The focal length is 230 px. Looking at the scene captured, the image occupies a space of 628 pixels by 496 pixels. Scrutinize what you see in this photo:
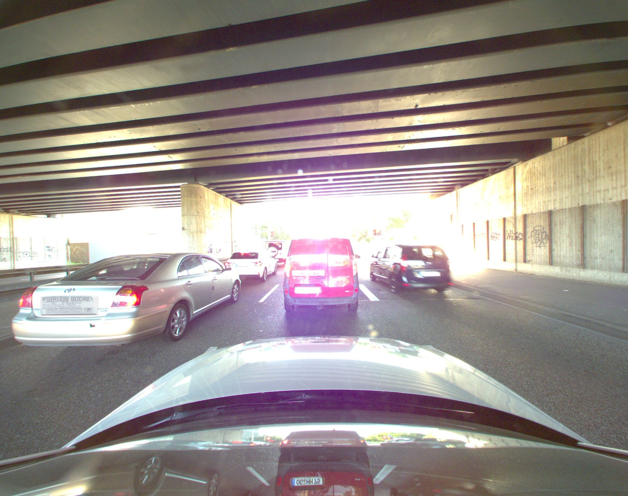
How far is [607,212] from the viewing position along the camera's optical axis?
6.95 meters

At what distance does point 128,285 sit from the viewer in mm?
3175

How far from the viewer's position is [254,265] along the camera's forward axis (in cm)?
995

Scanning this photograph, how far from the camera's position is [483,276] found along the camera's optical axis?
30.7ft

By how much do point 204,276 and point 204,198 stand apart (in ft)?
31.8

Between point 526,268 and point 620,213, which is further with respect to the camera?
point 526,268

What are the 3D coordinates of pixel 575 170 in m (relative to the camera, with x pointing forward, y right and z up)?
(7.76, 8.50, 2.48)

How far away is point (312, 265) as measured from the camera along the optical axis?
5199mm

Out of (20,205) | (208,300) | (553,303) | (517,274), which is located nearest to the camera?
(208,300)

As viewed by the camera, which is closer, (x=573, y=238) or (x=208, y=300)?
(x=208, y=300)

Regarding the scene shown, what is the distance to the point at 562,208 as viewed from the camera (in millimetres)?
8225

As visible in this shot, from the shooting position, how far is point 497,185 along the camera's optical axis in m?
11.2

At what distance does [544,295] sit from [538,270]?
4.33 m

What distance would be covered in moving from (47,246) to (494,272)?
3553 centimetres

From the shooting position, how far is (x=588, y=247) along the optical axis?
294 inches

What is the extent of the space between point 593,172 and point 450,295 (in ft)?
19.3

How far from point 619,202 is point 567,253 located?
208cm

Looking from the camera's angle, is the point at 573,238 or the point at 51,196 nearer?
the point at 573,238

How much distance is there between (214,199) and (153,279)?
11.9m

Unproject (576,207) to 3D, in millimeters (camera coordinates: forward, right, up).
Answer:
(7765, 8537, 1277)

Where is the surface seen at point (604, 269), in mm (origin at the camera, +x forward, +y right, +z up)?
(7033, 8569, -677)

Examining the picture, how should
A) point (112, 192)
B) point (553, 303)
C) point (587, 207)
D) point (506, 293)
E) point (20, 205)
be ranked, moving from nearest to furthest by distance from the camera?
point (553, 303) < point (506, 293) < point (587, 207) < point (112, 192) < point (20, 205)

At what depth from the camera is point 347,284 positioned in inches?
204
